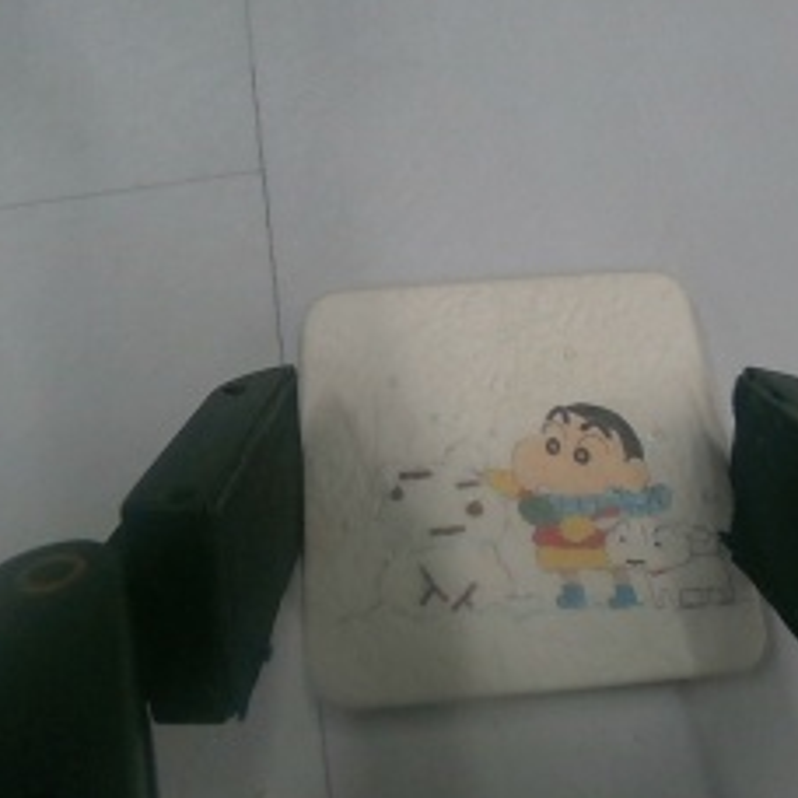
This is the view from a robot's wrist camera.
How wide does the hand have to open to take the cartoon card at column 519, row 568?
Approximately 47 mm.
